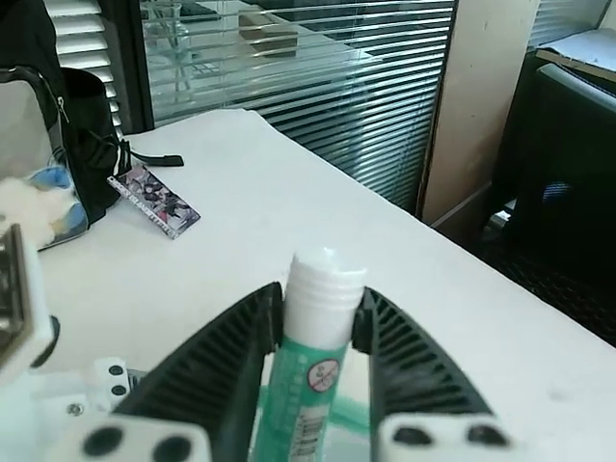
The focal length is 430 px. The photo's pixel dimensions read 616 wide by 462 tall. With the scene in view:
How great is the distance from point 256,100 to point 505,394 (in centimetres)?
66.2

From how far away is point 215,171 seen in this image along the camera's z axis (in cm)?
51.7

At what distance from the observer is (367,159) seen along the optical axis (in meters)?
1.14

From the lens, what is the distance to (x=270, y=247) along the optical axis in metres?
0.44

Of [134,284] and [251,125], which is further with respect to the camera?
[251,125]

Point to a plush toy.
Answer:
(27, 208)

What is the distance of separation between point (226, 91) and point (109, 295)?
1.640ft

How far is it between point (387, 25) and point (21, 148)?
801mm

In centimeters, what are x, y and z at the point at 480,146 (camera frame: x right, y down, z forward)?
(54.6, -26.9, 136.8)

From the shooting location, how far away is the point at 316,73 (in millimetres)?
890

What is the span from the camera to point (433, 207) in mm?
1344

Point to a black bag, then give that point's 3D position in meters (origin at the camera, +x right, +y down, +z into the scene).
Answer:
(81, 125), at (-0.222, -0.103, 0.433)

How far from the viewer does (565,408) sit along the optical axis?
339 mm

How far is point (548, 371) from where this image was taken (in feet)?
1.19

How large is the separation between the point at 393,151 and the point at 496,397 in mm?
927

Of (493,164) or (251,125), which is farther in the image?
(493,164)

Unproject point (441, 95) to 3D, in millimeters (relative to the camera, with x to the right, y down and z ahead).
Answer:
(329, -334, 1071)

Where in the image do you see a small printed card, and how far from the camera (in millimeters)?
[154,201], 443 millimeters

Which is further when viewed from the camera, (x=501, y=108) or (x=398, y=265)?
(x=501, y=108)

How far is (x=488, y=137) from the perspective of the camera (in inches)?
54.17
